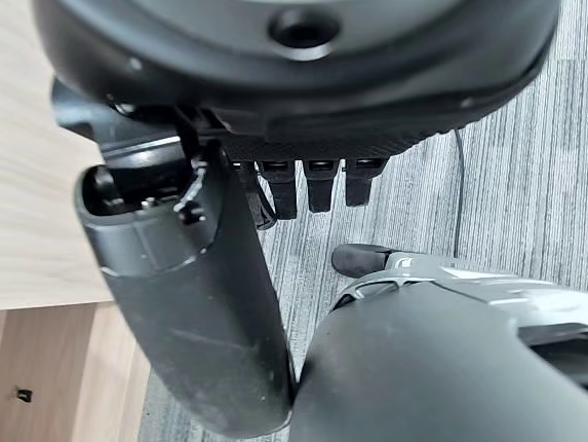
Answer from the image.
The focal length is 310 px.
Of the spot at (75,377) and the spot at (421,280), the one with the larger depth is the spot at (75,377).
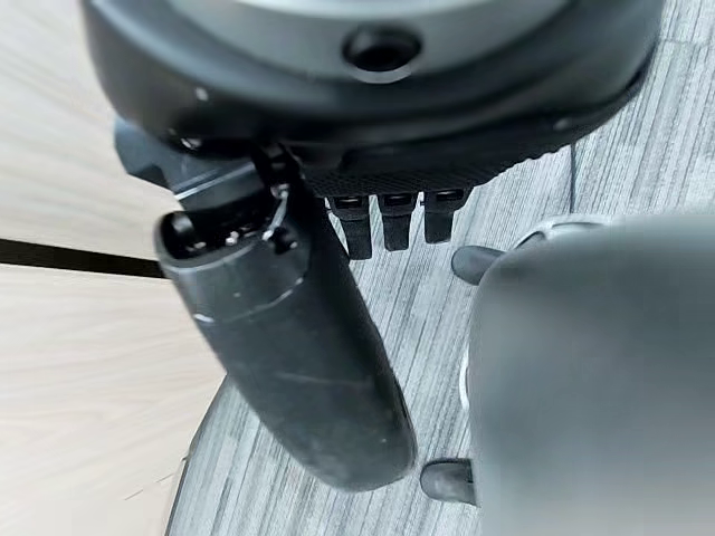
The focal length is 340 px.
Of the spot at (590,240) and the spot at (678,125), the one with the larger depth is the spot at (678,125).
